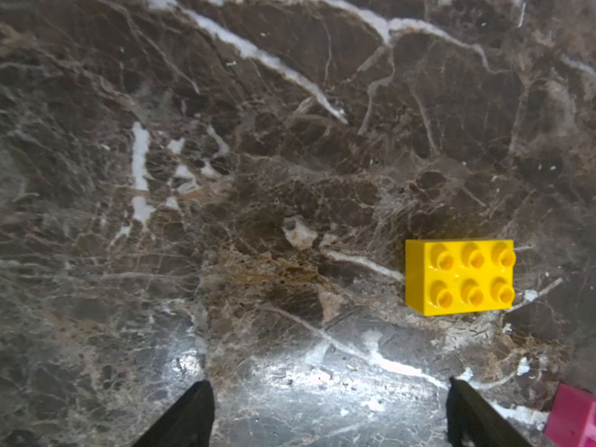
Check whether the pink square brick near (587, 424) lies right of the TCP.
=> Yes.
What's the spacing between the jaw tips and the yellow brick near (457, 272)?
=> About 77 mm.
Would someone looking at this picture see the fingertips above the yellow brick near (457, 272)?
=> No.
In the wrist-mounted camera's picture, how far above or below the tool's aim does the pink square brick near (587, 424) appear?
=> 67 mm down.
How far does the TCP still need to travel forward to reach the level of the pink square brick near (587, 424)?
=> About 32 mm.
